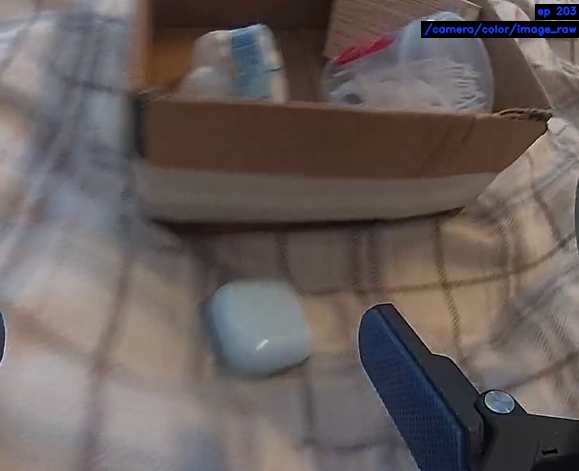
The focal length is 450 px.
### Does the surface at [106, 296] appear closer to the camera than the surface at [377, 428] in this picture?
yep

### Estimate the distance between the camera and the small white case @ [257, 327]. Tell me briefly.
That's 215 mm.

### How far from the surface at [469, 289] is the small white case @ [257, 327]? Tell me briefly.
I'd say 139 mm.

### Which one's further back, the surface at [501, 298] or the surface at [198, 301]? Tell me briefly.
The surface at [501, 298] is further.

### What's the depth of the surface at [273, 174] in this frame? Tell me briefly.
I'd estimate 202 mm.

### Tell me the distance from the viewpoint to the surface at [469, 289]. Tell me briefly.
It's about 268 mm away.

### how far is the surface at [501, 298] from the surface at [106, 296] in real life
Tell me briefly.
Somewhere around 234 mm.

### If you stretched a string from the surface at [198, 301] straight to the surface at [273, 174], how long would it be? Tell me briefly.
My estimate is 73 mm.

